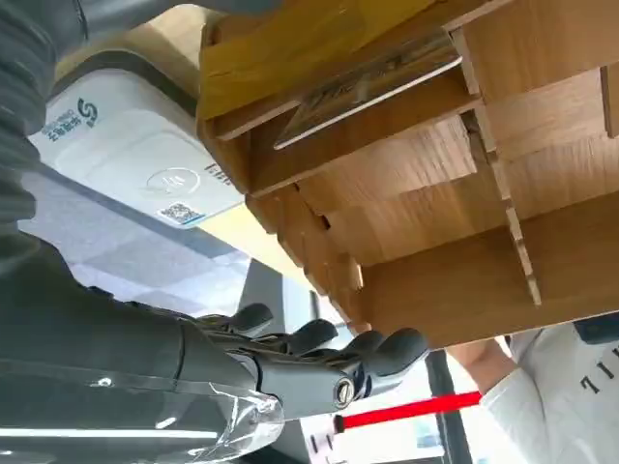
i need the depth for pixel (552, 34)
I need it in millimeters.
148 millimeters
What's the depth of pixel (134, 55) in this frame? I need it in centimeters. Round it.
20 centimeters
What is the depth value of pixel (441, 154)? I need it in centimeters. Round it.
19 centimeters
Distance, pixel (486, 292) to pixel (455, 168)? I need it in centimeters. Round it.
8 centimeters
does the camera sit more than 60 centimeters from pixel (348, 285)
no
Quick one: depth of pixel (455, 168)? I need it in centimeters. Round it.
19 centimeters
